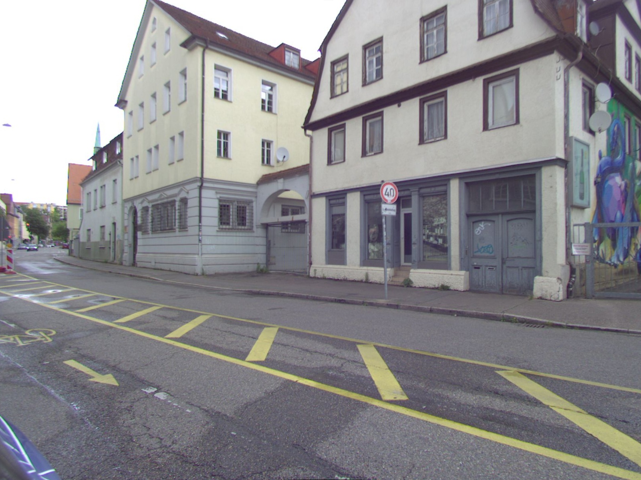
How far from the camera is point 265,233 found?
21.2m

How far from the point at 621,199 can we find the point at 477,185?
5628mm

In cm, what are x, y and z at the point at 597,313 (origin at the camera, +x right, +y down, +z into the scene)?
(603, 156, 855)

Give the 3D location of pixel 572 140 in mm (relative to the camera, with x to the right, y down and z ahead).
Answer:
(6893, -2656, 10732)

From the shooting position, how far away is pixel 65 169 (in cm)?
5822

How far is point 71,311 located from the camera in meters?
9.28

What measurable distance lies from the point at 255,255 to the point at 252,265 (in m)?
0.53

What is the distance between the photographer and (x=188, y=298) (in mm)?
11812

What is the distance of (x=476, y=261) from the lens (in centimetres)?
1220

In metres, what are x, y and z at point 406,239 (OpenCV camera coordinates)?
(3.19, -0.04, 14.76)

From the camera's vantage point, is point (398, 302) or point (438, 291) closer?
point (398, 302)

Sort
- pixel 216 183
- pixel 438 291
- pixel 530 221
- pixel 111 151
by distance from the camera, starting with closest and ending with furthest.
pixel 530 221 < pixel 438 291 < pixel 216 183 < pixel 111 151

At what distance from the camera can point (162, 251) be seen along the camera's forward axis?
22428 millimetres

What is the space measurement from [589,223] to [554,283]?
191 centimetres

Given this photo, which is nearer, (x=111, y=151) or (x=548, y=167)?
(x=548, y=167)

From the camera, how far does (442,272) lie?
41.9 ft

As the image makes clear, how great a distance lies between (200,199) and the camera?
19.2 metres

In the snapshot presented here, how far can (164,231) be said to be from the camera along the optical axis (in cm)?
2219

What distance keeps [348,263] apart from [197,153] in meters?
9.08

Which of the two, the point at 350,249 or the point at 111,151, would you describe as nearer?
the point at 350,249

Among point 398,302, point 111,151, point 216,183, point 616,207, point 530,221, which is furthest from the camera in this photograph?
point 111,151

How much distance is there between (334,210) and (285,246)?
6.29 meters

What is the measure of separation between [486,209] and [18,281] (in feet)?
62.1
